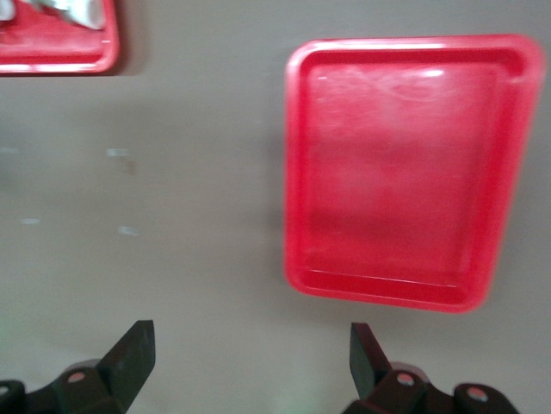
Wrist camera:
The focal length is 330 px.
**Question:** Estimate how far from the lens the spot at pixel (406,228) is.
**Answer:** Approximately 0.445 meters.

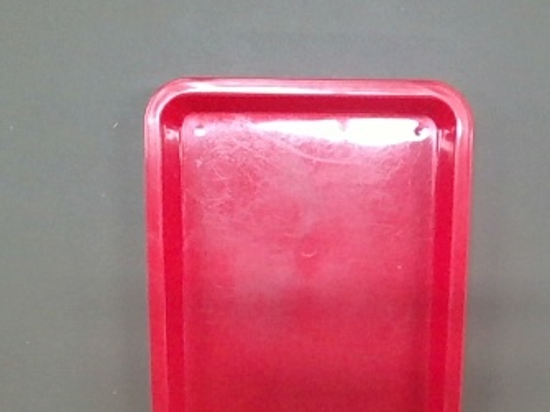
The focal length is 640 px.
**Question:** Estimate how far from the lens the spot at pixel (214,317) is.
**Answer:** Approximately 0.558 meters.

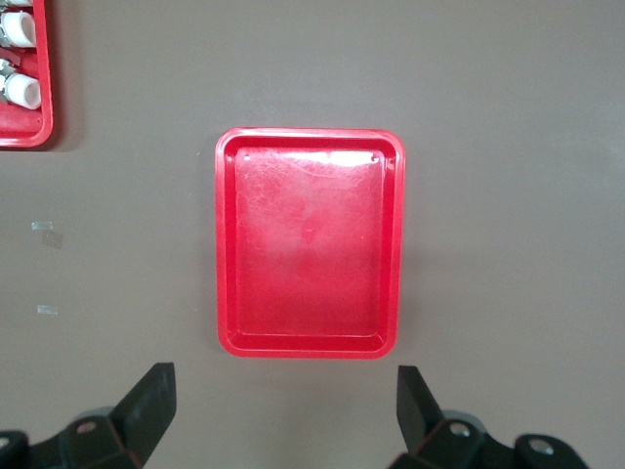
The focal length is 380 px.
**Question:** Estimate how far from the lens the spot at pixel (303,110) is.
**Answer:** Approximately 0.542 meters.

